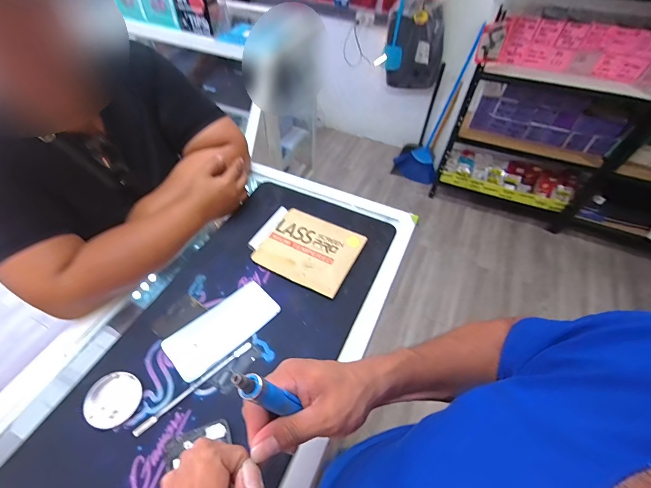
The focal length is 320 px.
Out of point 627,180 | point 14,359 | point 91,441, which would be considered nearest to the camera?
point 91,441

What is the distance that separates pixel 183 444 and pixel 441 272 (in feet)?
5.362

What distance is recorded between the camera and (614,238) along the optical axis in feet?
6.124

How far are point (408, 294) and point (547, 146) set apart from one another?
111.7cm

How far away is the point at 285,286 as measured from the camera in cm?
50.2

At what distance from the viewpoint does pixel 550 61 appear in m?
1.513

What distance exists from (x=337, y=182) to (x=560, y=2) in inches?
53.16

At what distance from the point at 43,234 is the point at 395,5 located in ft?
6.113

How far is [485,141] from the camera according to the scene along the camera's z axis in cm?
187.7

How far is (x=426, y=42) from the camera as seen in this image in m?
1.739

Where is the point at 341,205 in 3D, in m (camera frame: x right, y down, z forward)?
(0.029, -0.074, 0.626)

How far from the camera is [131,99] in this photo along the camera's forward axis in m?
0.517

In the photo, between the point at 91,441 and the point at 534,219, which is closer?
the point at 91,441

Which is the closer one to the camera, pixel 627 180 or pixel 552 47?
pixel 552 47

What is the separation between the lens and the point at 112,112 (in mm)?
508

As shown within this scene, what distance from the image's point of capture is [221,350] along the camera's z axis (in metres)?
0.437

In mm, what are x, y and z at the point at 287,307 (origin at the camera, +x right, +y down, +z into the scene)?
(-60, 99, 481)

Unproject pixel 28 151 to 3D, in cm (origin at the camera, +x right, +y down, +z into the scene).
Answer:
(-44.0, -13.7, 44.9)

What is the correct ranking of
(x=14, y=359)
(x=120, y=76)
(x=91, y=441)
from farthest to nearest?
1. (x=14, y=359)
2. (x=120, y=76)
3. (x=91, y=441)

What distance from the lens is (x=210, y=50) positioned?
3.907 feet

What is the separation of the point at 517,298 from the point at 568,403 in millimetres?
1752

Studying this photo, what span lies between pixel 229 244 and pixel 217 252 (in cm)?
2.5
